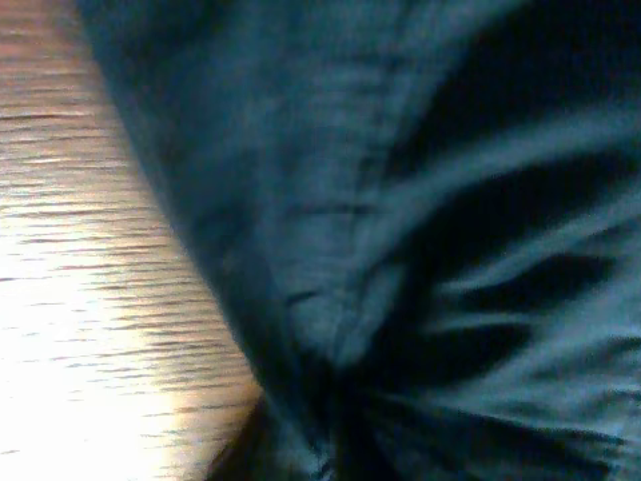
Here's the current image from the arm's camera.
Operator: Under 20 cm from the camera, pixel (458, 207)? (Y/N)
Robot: Y
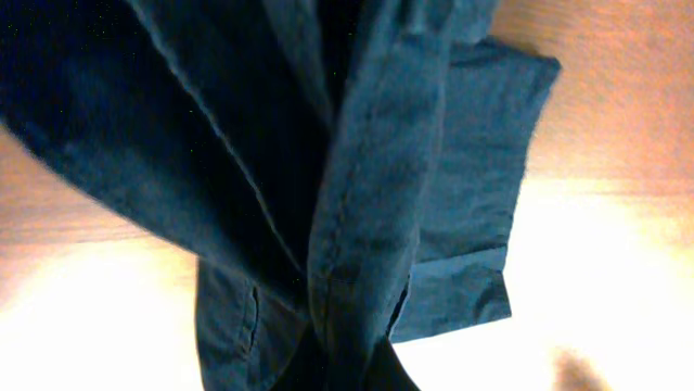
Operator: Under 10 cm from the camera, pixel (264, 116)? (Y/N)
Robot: N
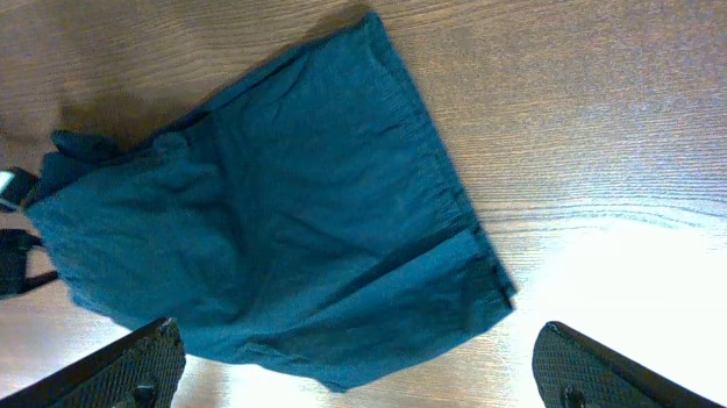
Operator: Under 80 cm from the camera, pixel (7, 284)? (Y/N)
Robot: Y
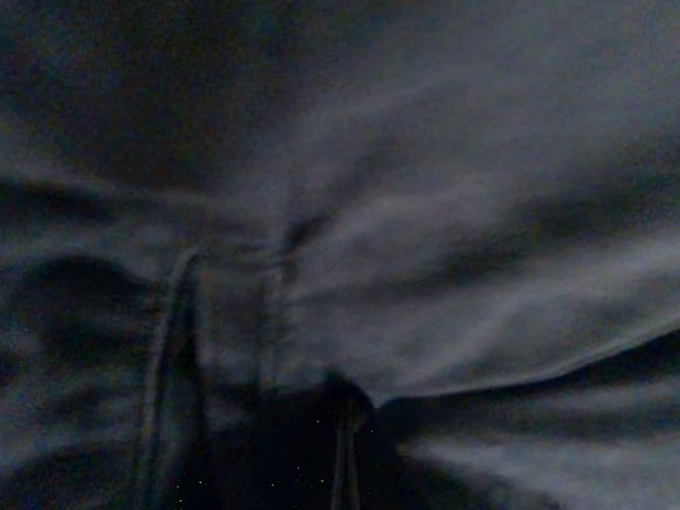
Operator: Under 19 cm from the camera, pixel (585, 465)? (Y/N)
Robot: Y
